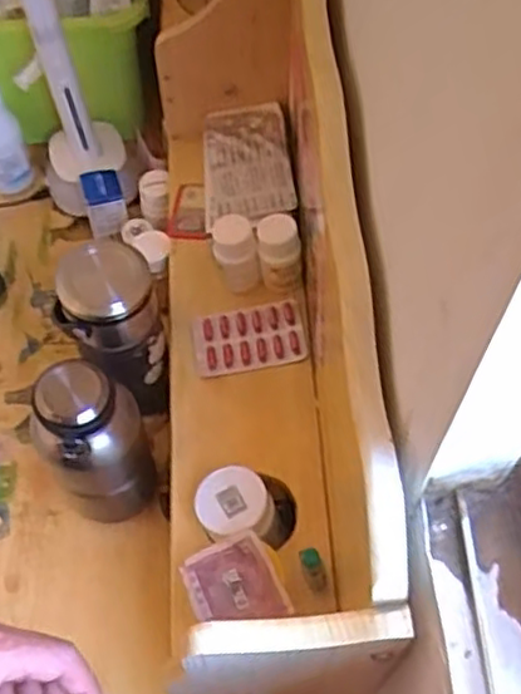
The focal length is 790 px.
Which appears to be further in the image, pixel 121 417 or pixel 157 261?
pixel 157 261

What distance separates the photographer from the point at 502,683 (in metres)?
0.331

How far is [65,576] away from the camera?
0.624m

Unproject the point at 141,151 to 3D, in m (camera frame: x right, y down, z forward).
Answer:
(-0.116, -0.187, 0.784)

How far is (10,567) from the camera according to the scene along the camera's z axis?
625 mm

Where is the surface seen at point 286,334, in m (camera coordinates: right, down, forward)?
(0.020, -0.008, 0.605)

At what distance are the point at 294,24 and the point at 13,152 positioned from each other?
0.306 metres

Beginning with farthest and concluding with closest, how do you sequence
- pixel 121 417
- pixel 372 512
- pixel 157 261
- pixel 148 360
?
pixel 157 261 → pixel 148 360 → pixel 121 417 → pixel 372 512

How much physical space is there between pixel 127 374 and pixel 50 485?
0.399 ft

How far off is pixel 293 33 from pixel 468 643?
0.472 meters

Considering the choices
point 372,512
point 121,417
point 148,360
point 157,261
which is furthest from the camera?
point 157,261

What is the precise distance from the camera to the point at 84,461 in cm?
52.4

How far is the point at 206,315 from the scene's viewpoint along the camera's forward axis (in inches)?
24.56

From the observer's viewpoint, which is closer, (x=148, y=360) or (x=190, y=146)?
(x=148, y=360)

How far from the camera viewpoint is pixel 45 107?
74.9 centimetres

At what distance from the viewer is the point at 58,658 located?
379 millimetres

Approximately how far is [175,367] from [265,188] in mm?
165

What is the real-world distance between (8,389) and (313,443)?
11.53 inches

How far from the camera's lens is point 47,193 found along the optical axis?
2.624ft

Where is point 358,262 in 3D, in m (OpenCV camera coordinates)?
(0.049, -0.041, 0.407)

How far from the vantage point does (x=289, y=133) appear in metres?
0.675
